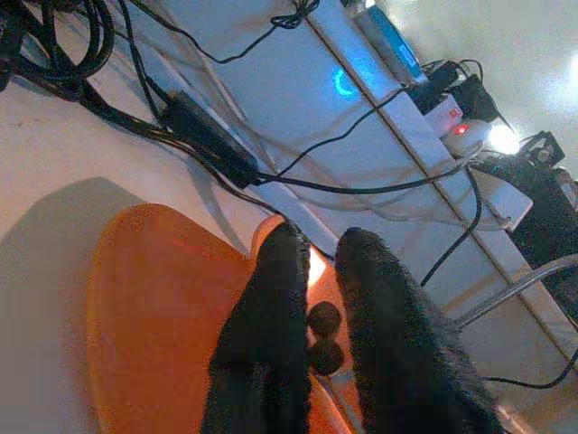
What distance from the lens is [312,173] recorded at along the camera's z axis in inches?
19.19

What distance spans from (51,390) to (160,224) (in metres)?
0.11

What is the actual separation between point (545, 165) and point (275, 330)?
74.1 cm

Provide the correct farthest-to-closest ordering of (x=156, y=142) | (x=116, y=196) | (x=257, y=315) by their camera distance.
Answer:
(x=156, y=142) → (x=116, y=196) → (x=257, y=315)

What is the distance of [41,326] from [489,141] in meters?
0.58

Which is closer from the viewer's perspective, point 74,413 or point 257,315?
point 257,315

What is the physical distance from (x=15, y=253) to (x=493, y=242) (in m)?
0.58

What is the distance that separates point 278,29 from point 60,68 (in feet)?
0.80

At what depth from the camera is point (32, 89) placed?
0.24m

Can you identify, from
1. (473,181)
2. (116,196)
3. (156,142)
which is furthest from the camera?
(473,181)

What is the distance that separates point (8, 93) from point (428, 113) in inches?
19.18

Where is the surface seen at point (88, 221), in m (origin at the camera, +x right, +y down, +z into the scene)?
(-0.112, 0.003, 0.197)

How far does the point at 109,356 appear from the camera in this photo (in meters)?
0.14

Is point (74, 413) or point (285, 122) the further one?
point (285, 122)

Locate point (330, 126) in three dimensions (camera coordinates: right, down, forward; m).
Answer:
(0.047, -0.116, 0.464)

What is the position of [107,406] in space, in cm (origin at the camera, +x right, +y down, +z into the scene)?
(-6.6, 6.6, 12.7)

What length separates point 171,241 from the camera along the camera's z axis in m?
0.22

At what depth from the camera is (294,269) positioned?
0.08m

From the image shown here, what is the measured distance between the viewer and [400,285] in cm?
7.1

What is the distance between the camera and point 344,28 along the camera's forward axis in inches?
16.30

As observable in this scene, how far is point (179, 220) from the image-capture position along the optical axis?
0.24 m

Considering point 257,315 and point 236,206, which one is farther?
point 236,206

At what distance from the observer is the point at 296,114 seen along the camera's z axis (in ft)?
1.50
